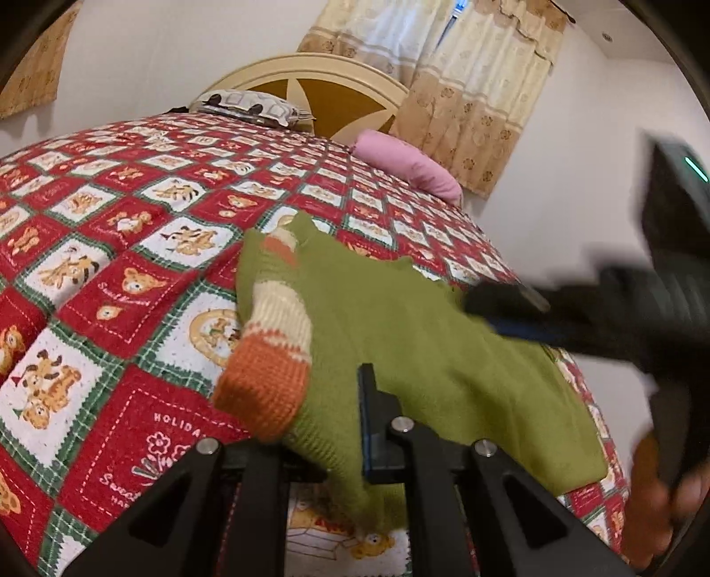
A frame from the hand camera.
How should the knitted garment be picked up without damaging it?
Gently, without snagging or stretching the knit.
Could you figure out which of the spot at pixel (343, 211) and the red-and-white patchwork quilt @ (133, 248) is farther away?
spot at pixel (343, 211)
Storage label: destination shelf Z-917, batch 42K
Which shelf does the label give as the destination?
Shelf Z-917
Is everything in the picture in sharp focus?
No, the dark object and the fingers at the right edge are blurry.
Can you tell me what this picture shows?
A green knitted garment with an orange and cream striped cuff lies on a bed with a red and white patchwork-patterned cover, with black gripper parts in the foreground.
